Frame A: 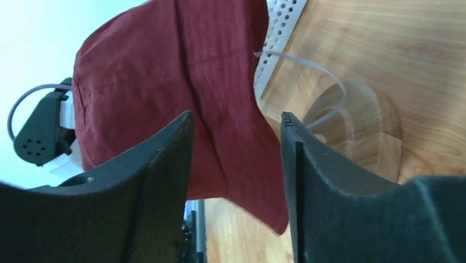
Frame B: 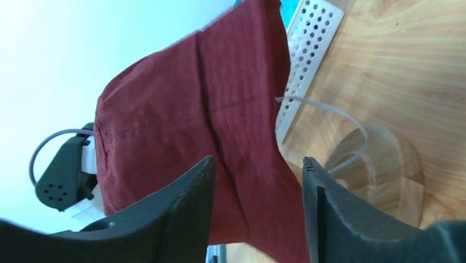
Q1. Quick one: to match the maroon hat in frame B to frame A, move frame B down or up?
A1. up

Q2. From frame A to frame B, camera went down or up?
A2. up

